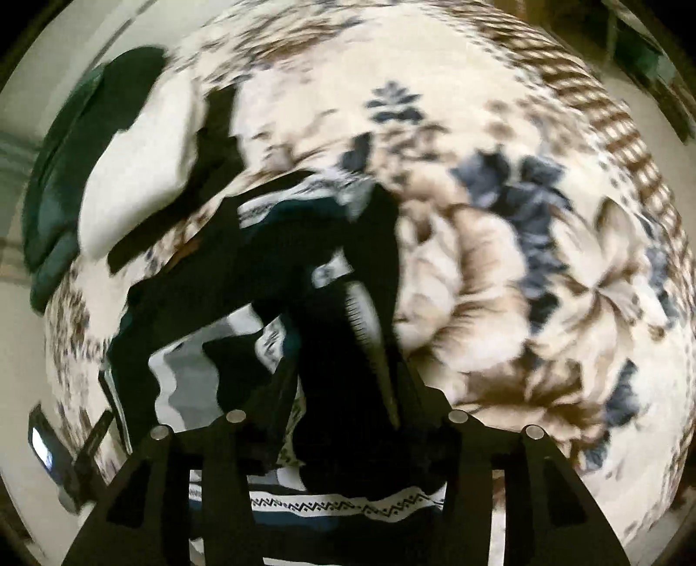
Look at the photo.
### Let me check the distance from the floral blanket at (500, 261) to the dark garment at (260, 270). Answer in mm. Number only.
193

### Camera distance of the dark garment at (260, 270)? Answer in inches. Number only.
8.7

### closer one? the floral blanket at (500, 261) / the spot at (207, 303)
floral blanket at (500, 261)

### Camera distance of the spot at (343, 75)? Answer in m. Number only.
0.245

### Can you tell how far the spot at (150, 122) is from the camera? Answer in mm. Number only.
242

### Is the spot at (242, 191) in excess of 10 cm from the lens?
yep

